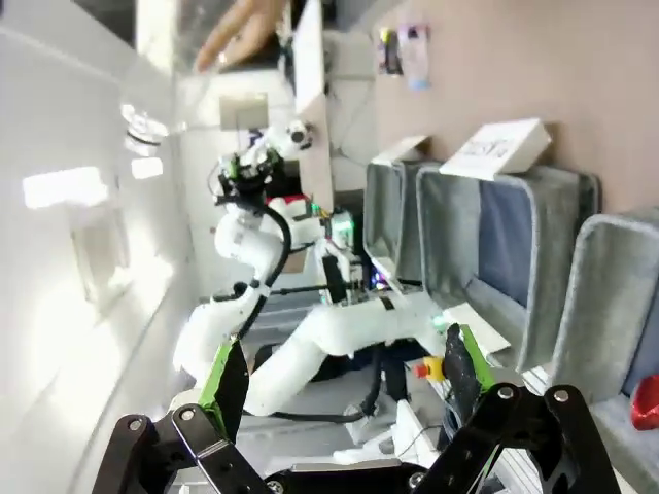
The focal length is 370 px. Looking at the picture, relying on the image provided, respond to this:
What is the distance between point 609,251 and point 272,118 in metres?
5.47

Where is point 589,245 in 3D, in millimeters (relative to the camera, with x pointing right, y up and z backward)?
(212, 7, -256)

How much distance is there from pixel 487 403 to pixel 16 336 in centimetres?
214.9

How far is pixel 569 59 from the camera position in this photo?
321 millimetres

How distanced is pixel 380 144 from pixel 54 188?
84.08 inches

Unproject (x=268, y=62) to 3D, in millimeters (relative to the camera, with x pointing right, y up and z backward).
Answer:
(-922, 2887, -5115)

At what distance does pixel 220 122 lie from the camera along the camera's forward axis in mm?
5132

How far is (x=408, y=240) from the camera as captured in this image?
0.66 m

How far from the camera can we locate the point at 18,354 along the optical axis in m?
1.39

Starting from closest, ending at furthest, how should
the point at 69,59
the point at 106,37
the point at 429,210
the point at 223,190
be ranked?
1. the point at 429,210
2. the point at 223,190
3. the point at 69,59
4. the point at 106,37

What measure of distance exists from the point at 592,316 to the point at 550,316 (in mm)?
59

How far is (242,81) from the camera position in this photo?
16.743 feet

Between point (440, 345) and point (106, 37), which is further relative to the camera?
point (106, 37)

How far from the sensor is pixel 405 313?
93.2cm

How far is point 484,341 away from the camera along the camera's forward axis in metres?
0.45

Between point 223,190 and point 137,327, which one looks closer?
point 223,190

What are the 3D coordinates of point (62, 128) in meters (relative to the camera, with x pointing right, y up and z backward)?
(-1.840, 0.867, -2.024)

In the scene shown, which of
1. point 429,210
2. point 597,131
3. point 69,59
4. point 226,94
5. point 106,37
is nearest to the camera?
point 597,131

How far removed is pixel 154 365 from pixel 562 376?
148.83 inches

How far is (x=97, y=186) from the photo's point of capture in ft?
8.47

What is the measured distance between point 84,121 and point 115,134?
1.991ft

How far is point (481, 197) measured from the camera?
1.823 ft

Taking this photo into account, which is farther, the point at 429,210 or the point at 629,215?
the point at 429,210
